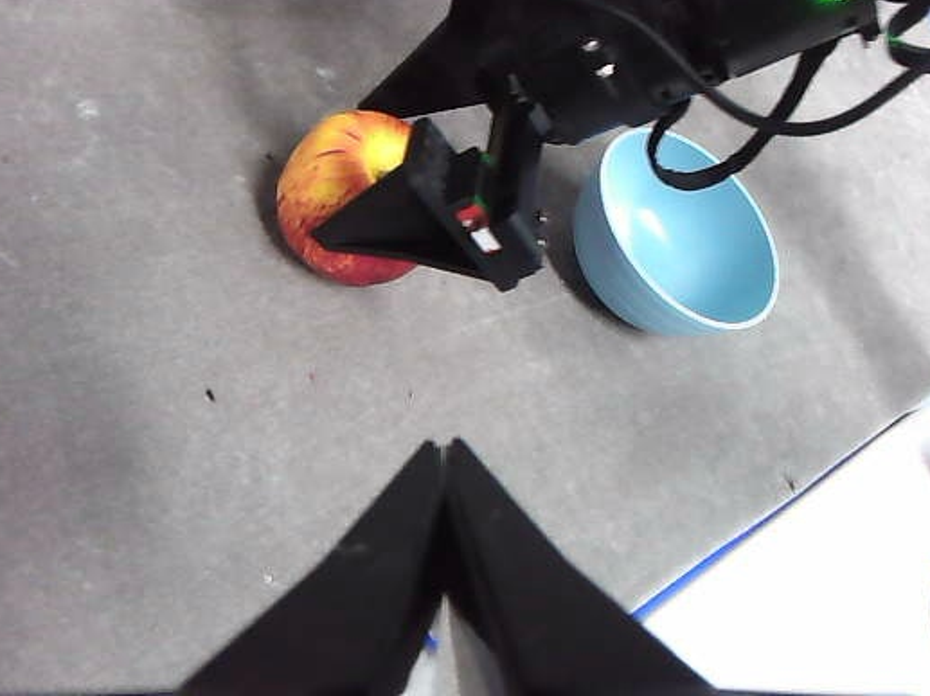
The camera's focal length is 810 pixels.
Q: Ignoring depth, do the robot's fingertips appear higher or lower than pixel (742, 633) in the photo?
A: higher
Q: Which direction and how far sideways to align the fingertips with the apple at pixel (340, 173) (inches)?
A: 1.7 in to the left
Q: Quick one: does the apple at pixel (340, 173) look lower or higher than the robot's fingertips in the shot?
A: higher
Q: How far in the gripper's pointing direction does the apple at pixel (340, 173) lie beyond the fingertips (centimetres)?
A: ~21.1 cm
